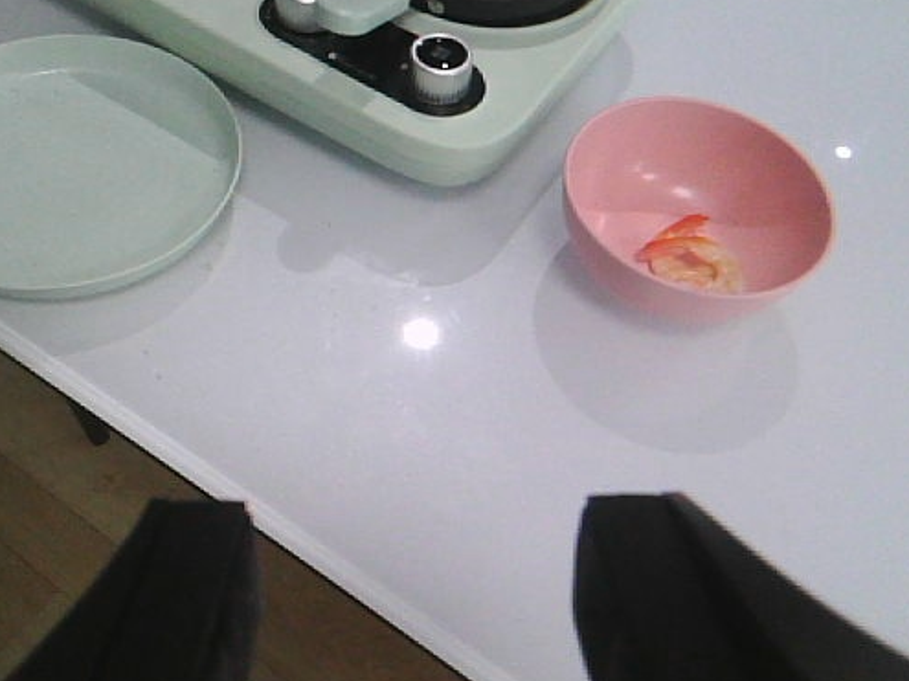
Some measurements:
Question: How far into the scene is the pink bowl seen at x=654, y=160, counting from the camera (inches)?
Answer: 19.4 in

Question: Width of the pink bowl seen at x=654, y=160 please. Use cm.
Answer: 13.4 cm

